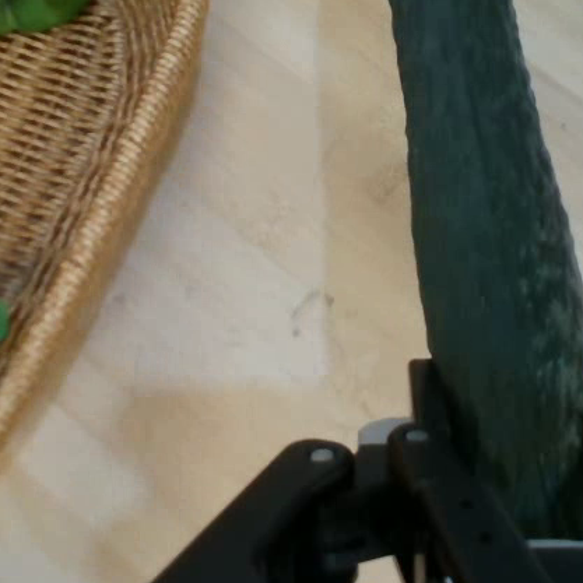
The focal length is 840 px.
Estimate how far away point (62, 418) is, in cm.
33.1
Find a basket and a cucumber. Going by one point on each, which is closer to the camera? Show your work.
Basket: pixel (120, 178), depth ~ 27.7 cm
Cucumber: pixel (491, 221), depth ~ 16.3 cm
Compare the depths: 16.3 < 27.7
Closer to the camera: cucumber
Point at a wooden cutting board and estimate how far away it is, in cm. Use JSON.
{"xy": [262, 278], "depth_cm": 34.9}
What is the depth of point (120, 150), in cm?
27.9
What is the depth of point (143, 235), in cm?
35.4
